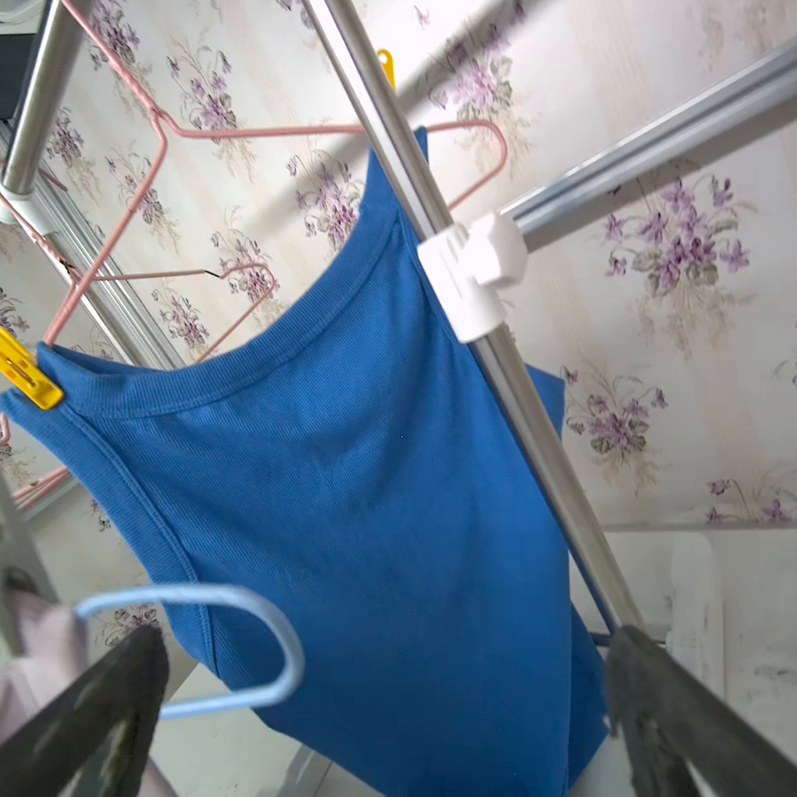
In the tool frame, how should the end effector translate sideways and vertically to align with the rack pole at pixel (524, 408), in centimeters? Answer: right by 7.6cm, then down by 2.5cm
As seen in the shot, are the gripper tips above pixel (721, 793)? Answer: yep
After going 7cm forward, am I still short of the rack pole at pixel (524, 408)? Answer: yep
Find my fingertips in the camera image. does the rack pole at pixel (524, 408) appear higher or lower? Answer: higher
